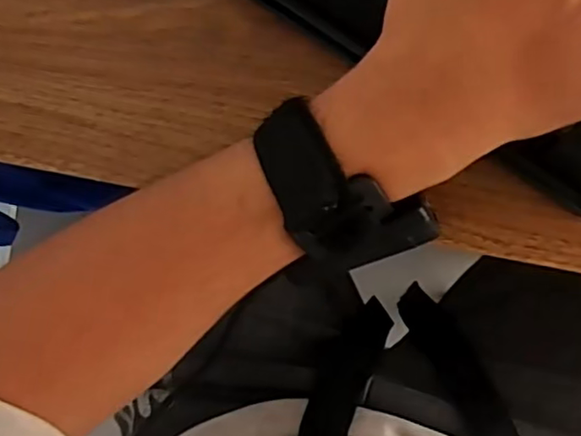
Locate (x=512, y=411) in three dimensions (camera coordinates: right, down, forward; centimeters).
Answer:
(14.9, 13.0, 42.3)

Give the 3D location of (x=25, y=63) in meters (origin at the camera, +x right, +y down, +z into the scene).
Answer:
(-0.139, -0.082, 0.313)

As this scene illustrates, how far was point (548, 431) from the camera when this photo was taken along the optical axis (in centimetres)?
41.5

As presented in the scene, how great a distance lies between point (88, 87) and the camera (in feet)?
1.031

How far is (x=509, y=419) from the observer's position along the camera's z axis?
419mm

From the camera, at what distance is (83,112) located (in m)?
0.314

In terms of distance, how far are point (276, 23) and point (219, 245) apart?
0.138 meters

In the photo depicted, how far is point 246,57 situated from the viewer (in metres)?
0.309

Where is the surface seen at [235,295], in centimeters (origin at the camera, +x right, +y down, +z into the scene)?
(-2.2, 3.0, 23.8)

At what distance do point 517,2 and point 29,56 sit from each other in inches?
9.46

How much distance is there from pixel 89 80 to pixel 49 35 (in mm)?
34

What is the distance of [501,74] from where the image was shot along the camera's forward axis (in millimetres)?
213

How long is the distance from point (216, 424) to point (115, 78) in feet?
0.813

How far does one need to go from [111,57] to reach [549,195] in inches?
8.93

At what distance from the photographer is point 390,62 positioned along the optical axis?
220 millimetres

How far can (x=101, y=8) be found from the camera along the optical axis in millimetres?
312

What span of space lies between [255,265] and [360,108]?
0.069m

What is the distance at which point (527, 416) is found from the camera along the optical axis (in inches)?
16.46
